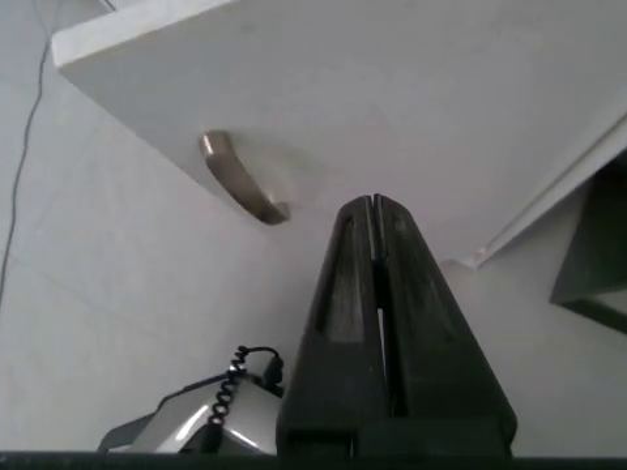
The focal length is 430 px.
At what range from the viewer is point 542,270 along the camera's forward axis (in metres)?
0.93

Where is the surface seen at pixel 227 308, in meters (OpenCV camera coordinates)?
(-0.207, 0.180, 1.058)

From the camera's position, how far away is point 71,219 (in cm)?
118.2

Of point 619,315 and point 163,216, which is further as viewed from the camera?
point 163,216

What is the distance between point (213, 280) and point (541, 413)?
2.674 ft

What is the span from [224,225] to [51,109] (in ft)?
2.08

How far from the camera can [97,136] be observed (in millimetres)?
1210

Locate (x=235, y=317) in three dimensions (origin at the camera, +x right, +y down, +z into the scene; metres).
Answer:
(-0.187, 0.201, 1.050)

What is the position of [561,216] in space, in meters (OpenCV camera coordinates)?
(0.564, -0.043, 0.932)

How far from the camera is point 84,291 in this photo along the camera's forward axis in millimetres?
1138

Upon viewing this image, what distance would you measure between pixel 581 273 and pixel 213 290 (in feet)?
2.66

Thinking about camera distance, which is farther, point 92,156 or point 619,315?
point 92,156

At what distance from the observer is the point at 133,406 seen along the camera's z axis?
1.06 m

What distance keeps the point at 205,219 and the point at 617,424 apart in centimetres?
105.1

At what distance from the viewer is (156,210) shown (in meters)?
1.14

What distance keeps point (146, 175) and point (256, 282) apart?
42.1 centimetres

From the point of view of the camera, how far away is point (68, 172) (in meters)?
1.21

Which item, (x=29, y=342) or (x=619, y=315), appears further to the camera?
(x=29, y=342)

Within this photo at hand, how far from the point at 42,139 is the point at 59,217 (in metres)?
0.24

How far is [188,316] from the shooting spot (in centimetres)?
107.3

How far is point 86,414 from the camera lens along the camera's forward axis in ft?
3.54
